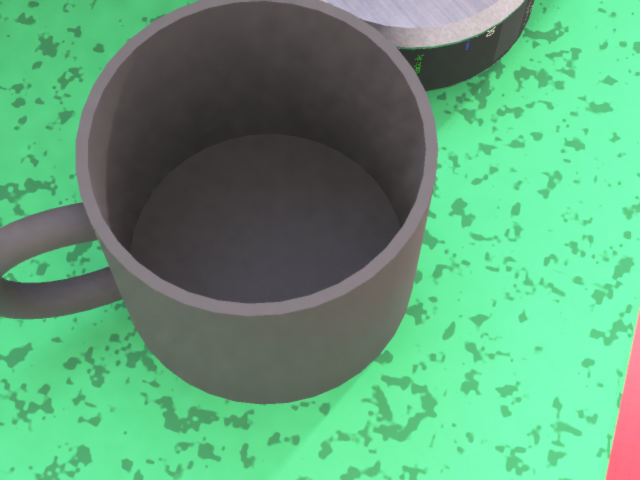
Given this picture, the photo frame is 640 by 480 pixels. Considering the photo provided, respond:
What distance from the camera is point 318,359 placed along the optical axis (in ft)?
1.05

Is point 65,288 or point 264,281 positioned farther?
point 264,281

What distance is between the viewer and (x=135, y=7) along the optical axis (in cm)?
40.2

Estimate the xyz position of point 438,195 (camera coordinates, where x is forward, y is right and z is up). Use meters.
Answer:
(0.377, 0.036, 0.014)

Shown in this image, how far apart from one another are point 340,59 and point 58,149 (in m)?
0.10

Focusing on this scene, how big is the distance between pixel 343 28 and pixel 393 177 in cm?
5.7

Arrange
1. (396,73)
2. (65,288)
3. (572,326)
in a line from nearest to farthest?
(396,73) → (65,288) → (572,326)

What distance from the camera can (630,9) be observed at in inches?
15.84

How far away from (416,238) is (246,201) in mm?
85

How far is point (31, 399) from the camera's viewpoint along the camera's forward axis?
352 millimetres

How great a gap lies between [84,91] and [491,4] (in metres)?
0.13

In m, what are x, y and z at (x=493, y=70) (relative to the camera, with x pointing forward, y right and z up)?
(0.393, 0.055, 0.054)

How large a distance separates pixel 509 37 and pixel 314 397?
0.12 meters

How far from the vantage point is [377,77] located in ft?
1.05

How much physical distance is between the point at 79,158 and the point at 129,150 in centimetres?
4.3

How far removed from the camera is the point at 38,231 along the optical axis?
11.72 inches

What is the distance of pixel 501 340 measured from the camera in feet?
1.18

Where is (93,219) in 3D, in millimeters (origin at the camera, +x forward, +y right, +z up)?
(290, -53, 5)

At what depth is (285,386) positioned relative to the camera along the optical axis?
0.34m

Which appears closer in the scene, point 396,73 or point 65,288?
point 396,73

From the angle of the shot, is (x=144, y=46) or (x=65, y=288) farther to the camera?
(x=65, y=288)

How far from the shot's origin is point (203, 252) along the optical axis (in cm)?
36.5

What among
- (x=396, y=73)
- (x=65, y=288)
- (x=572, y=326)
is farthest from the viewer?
(x=572, y=326)
